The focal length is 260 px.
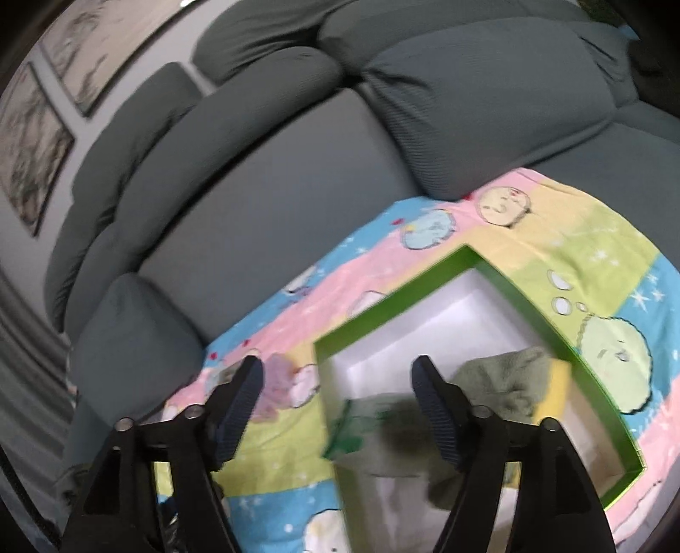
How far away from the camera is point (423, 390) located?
96mm

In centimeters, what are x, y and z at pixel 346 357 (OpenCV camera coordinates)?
(0.9, 7.9, 30.4)

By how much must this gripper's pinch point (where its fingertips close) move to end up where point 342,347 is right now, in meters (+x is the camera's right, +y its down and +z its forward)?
(0.004, 0.028, 0.165)

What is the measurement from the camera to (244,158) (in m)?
0.52

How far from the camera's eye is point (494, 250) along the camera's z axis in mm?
309

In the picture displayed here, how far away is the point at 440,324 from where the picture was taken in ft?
0.92

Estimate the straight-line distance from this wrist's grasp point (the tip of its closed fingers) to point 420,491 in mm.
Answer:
164

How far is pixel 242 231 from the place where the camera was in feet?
1.91

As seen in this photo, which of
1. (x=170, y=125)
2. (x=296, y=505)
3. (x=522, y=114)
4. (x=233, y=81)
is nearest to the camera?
(x=296, y=505)

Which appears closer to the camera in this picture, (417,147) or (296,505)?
(296,505)

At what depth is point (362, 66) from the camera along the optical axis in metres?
0.42

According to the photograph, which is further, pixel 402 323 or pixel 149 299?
pixel 149 299

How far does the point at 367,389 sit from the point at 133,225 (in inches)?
26.31

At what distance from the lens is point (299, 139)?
0.51 m

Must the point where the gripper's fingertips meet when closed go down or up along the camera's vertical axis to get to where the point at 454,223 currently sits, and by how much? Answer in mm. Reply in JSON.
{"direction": "up", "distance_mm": 145}

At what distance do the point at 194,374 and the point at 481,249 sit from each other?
2.268ft

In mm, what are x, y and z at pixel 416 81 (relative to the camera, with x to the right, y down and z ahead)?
(130, -347, 319)

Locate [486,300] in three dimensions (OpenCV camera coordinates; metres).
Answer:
(0.167, 0.011, 0.261)

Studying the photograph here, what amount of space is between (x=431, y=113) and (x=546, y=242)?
27.2 cm

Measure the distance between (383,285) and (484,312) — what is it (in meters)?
0.17

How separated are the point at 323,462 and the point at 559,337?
10.34 inches

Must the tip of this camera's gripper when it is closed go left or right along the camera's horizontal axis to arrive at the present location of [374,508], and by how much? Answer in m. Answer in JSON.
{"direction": "right", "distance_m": 0.031}

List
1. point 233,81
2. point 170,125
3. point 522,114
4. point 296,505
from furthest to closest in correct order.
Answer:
point 170,125 > point 233,81 > point 522,114 > point 296,505

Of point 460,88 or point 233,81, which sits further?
point 233,81

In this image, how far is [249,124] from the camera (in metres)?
0.46

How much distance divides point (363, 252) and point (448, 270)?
0.833 feet

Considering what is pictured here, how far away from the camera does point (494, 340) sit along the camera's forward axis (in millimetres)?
228
